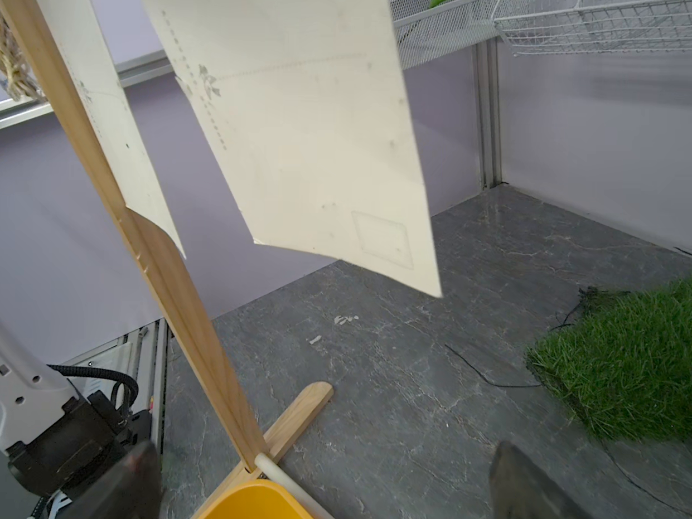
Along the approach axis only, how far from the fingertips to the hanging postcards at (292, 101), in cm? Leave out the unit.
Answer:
6.3
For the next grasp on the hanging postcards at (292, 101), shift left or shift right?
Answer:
left
